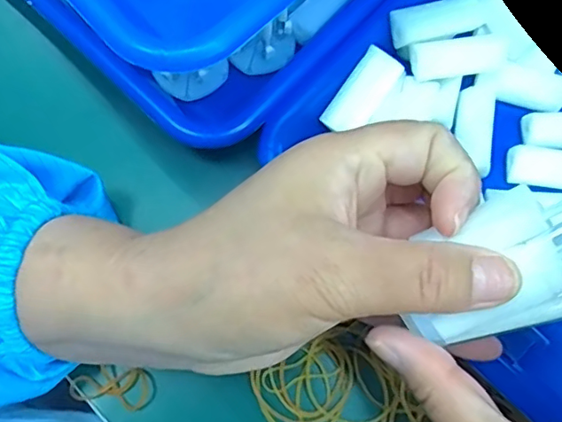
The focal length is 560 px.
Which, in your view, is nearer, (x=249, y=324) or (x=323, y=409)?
(x=249, y=324)

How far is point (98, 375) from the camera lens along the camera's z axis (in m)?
0.27

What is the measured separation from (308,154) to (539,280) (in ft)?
0.27

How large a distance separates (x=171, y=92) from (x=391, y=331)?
16.9 cm

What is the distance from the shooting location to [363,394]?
26.1 centimetres

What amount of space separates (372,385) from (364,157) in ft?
0.42

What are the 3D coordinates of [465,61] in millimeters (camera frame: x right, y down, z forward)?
(90, -73, 272)

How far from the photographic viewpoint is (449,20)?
276 millimetres

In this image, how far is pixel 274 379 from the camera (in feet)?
0.86

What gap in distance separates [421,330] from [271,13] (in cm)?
12.1

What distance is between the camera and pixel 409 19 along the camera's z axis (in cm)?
27.3

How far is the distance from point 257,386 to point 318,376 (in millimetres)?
29

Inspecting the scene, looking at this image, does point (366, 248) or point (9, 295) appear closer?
point (366, 248)

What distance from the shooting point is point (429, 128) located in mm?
194

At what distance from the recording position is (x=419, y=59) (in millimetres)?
273

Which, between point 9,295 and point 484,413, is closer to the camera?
point 484,413

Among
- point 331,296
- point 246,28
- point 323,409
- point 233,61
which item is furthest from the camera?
point 233,61

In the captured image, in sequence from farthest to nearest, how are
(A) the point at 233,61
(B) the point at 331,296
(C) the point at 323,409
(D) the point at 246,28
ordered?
(A) the point at 233,61, (C) the point at 323,409, (D) the point at 246,28, (B) the point at 331,296

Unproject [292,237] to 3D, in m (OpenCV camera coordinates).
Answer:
(0.003, 0.008, 0.169)

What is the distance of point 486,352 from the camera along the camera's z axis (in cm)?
21.5

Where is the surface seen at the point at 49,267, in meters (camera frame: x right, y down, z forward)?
(-0.082, 0.020, 0.196)

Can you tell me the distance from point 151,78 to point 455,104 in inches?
6.18

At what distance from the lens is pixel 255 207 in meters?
0.18
